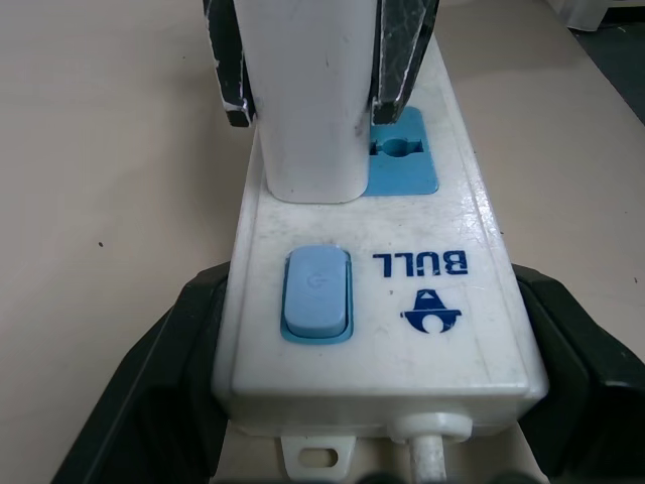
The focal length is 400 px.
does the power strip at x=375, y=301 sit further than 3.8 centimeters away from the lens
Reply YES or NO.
YES

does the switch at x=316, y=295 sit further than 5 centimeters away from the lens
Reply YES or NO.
YES

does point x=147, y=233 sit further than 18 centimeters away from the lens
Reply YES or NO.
NO

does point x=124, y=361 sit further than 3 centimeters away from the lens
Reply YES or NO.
YES

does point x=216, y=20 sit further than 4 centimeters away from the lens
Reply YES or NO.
YES

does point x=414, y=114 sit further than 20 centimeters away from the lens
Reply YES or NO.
NO

